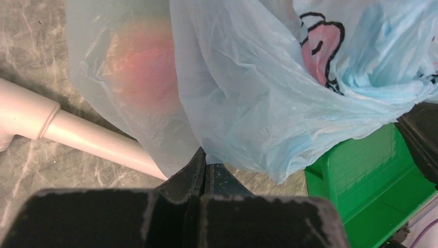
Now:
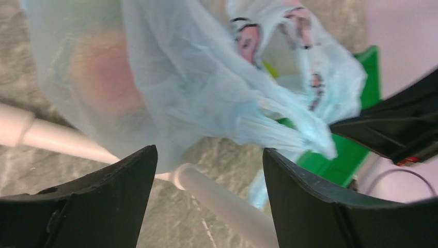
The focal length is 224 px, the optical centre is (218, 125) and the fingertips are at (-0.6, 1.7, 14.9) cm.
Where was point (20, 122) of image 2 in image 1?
[44, 112]
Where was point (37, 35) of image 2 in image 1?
[74, 21]
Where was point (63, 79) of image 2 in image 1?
[97, 74]
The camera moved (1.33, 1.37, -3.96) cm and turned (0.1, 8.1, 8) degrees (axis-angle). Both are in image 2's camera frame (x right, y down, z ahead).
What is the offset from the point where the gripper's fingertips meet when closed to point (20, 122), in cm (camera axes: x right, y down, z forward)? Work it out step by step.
In image 1: (44, 112)
Lens distortion: small
Corrected for the turn = (44, 112) rotated by (-0.1, -8.1, -8) degrees = (-14, 141)
Shift in x = -14 - 20 = -34 px
Pixels from centre = -14 - 218 = -232 px
Depth = (focal length · move right - pixels from centre · move ahead) / shift = (224 · 1.33 - (-232) · (-3.96)) / (-34) = (297.92 - 918.72) / (-34) = -620.8 / (-34) = 18.3 cm
Right of the camera ≈ -16.4 cm
Down from the camera ≈ -0.3 cm
From the fingertips = (right, down, depth) - fingertips = (-16.4, -0.3, 18.3) - (-0.6, 1.7, 14.9) = (-15.8, -2.0, 3.4) cm
Between the fingers? no
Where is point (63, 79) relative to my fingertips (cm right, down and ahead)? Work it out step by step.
In image 1: (97, 74)
Lens distortion: small
Corrected for the turn = (97, 74) rotated by (-0.1, -8.1, -8) degrees = (46, 91)
Shift in x = 46 - 63 = -17 px
Pixels from centre = 46 - 218 = -172 px
Depth = (focal length · move right - pixels from centre · move ahead) / shift = (224 · 1.33 - (-172) · (-3.96)) / (-17) = (297.92 - 681.12) / (-17) = -383.2 / (-17) = 22.5 cm
Right of the camera ≈ -15.8 cm
Down from the camera ≈ -4.6 cm
From the fingertips = (right, down, depth) - fingertips = (-15.8, -4.6, 22.5) - (-0.6, 1.7, 14.9) = (-15.2, -6.3, 7.6) cm
Between the fingers? no
